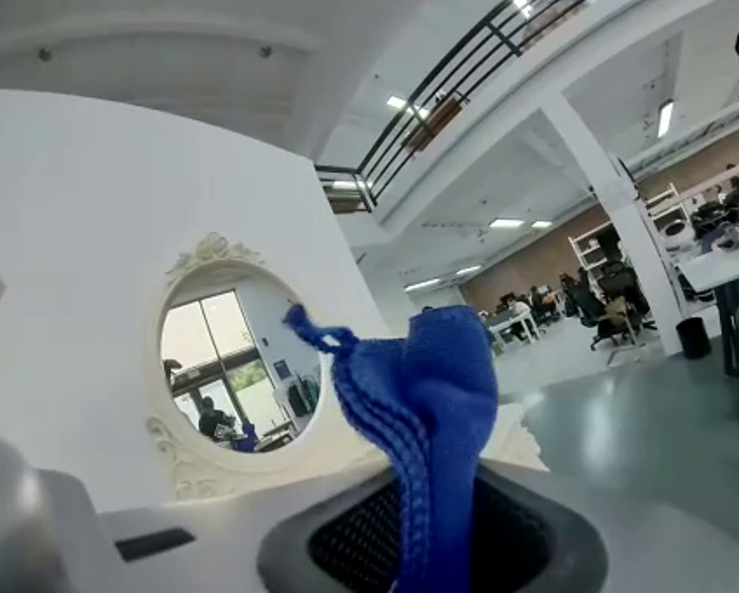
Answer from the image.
Which is the more faraway one, the cloth near column 417, row 461 or the spot at column 438, row 126? spot at column 438, row 126
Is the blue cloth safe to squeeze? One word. yes
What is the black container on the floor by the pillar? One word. bin
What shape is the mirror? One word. oval
depth of the spot at column 436, row 511
I need it in mm. 66
